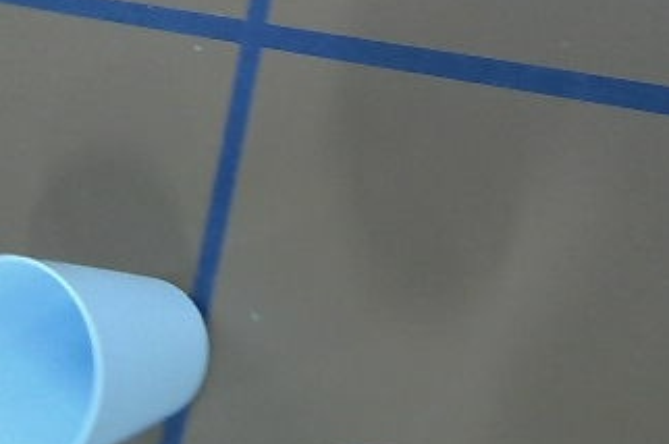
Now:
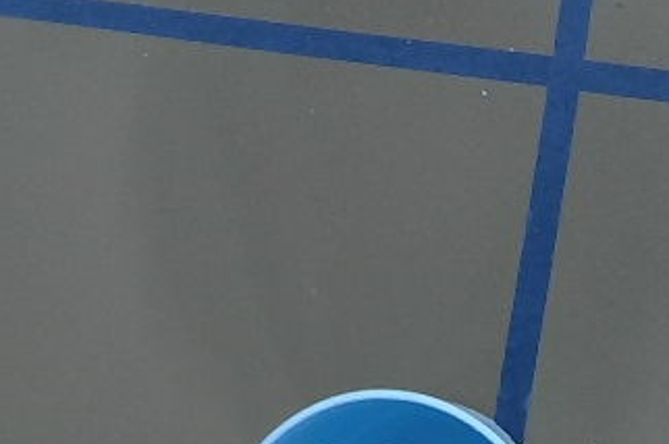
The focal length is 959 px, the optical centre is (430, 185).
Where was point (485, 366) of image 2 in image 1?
[187, 254]
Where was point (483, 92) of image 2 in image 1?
[197, 48]
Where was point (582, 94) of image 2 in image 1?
[264, 50]
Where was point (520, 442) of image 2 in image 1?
[207, 310]
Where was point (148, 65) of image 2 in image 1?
out of view
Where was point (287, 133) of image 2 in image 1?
[69, 78]
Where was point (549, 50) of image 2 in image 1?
[243, 15]
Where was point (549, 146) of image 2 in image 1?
[239, 90]
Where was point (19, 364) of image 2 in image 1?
out of view
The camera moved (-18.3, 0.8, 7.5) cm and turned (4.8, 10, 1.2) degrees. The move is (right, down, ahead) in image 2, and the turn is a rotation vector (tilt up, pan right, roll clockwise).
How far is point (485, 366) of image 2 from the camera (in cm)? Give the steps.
Match in image 1: (187, 254)
Lens distortion: small
Without the rotation = (187, 254) rotated by (-4.8, -10, -1.2) degrees = (-3, 350)
Parallax in x = -3 - 485 = -488 px
Pixels from centre = -3 - 430 = -433 px
Depth = (focal length · move right - pixels from centre · move ahead) / parallax = (959 · (-18.3) - (-433) · 7.5) / (-488) = (-17549.7 - (-3247.5)) / (-488) = -14302.2 / (-488) = 29.3 cm
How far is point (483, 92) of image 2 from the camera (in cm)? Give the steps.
Match in image 1: (197, 48)
Lens distortion: small
Without the rotation = (197, 48) rotated by (-4.8, -10, -1.2) degrees = (11, 131)
Parallax in x = 11 - 483 = -472 px
Pixels from centre = 11 - 430 = -419 px
Depth = (focal length · move right - pixels from centre · move ahead) / parallax = (959 · (-18.3) - (-419) · 7.5) / (-472) = (-17549.7 - (-3142.5)) / (-472) = -14407.2 / (-472) = 30.5 cm
